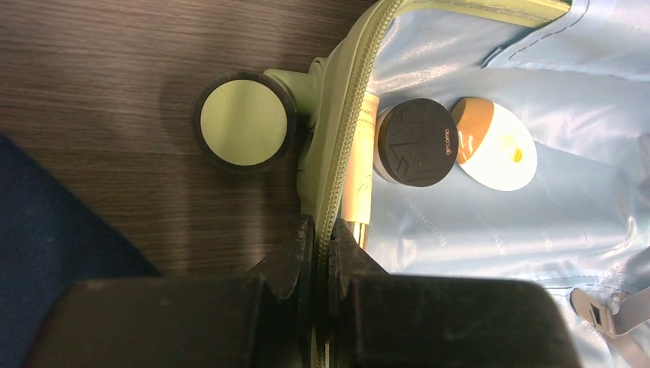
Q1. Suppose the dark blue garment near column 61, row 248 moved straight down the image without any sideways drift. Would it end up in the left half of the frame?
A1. yes

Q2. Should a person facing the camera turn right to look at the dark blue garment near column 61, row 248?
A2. yes

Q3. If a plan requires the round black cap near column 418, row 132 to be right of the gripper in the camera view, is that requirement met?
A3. yes

